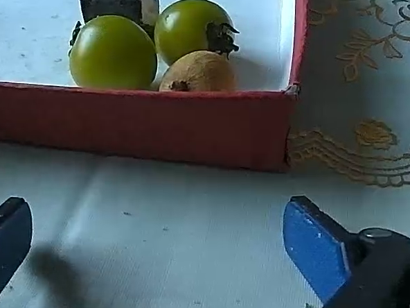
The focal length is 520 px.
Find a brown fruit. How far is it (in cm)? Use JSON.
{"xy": [198, 72], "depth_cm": 18.8}
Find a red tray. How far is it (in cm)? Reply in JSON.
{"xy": [25, 107], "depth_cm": 18.0}
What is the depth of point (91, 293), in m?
0.14
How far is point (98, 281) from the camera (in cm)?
14.8
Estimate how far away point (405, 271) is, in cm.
7.8
